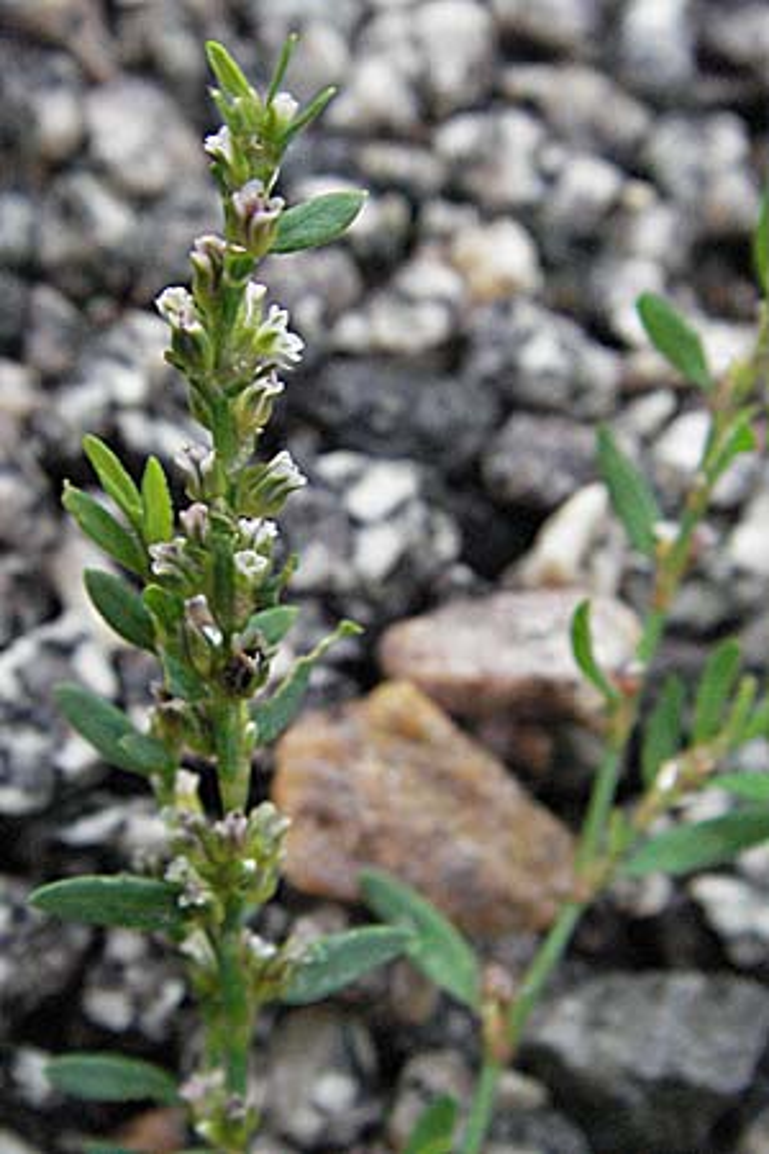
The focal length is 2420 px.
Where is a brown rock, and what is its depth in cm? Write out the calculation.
Position in the image: (419, 814)
Edge pixels: (280, 742), (567, 893)
Span in the image = √((567 - 280)² + (893 - 742)²) = 324 px
True span ≈ 2.4 cm
Distance from the camera = focal length × true span / span in the image = 2420 × 2.4 / 324 = 17.9 cm
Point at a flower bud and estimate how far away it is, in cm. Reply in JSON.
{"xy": [255, 216], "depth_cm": 12.3}
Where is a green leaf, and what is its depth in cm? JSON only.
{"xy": [111, 901], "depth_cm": 13.7}
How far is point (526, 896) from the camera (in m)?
0.176
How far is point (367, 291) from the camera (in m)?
0.199
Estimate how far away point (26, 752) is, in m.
0.165
